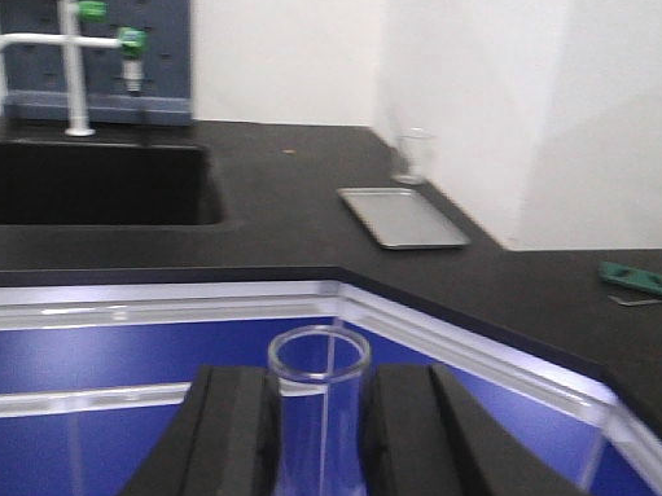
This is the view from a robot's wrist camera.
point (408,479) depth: 0.092 metres
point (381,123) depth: 1.567 metres
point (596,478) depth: 0.837 metres
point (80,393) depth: 0.931 metres
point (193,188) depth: 1.360 metres
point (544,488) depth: 0.080 metres
